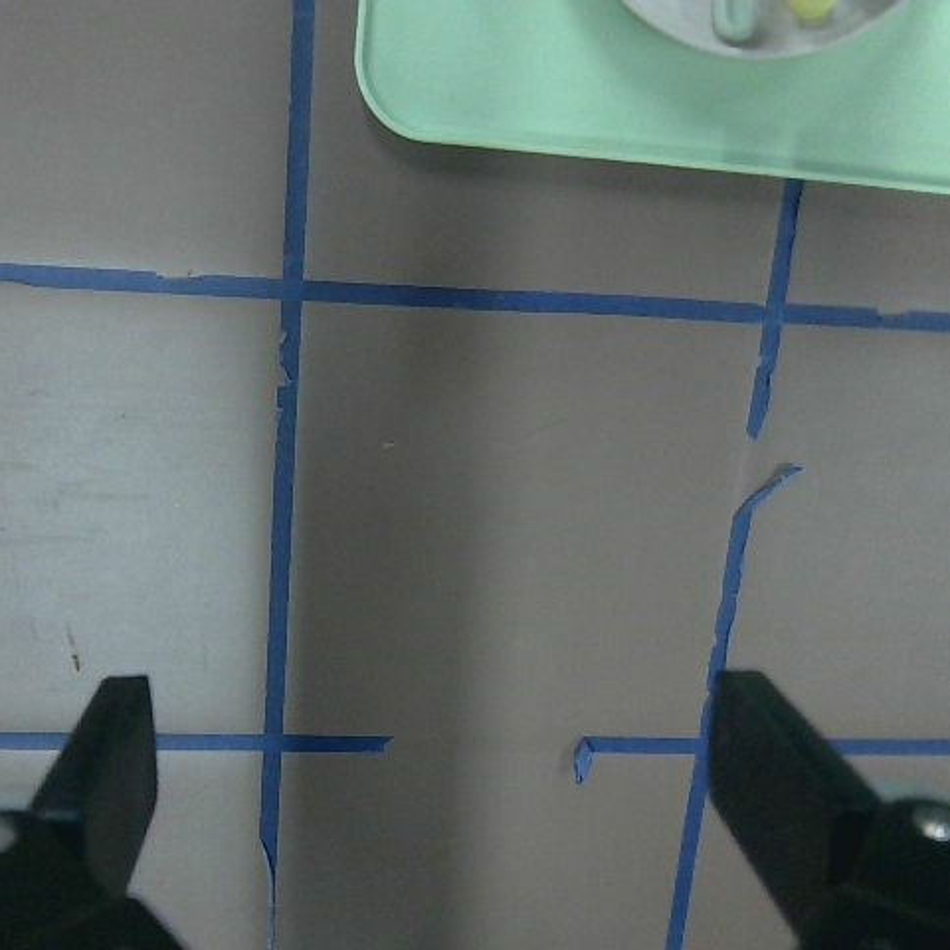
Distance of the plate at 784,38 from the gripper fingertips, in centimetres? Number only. 39.4
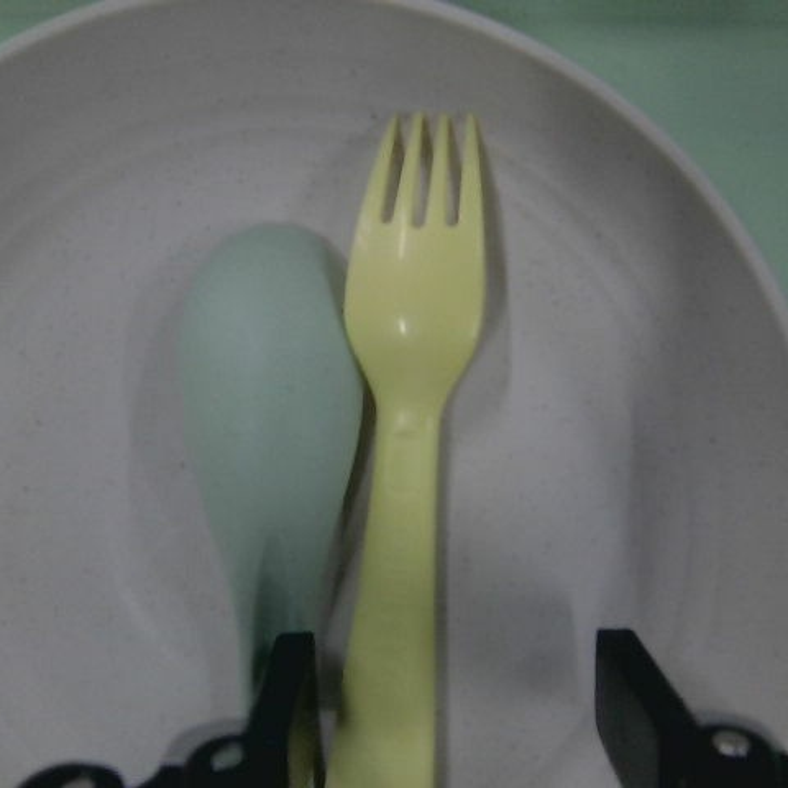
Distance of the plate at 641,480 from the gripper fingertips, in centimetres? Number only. 5.6
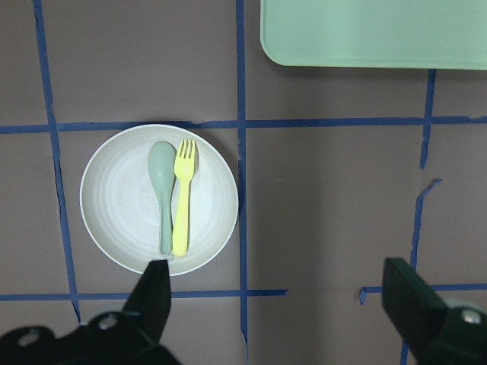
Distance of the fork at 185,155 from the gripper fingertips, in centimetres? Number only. 30.7
